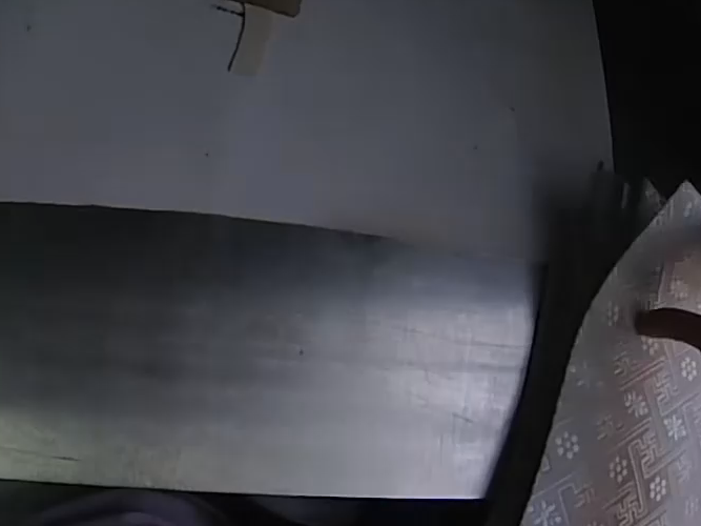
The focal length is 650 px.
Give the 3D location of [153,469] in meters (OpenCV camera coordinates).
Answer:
(-0.099, 0.104, 0.306)

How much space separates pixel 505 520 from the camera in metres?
0.362

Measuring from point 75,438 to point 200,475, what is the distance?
67 mm

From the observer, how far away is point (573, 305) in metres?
0.401

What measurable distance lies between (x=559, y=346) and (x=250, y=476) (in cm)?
20.5

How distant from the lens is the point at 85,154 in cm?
31.2

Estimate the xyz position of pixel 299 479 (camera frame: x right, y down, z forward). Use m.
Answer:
(-0.026, 0.114, 0.329)

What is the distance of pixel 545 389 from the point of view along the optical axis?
1.241 feet

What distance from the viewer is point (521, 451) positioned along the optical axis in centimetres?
36.9

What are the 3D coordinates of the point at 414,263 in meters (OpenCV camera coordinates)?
(0.036, 0.000, 0.370)

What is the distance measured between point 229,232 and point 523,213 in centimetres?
18.6

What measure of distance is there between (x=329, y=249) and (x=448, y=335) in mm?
86

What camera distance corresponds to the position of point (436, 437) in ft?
1.186

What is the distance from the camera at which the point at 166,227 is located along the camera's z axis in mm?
322

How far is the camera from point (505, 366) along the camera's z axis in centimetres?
38.4

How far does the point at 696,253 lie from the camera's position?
1.224 ft
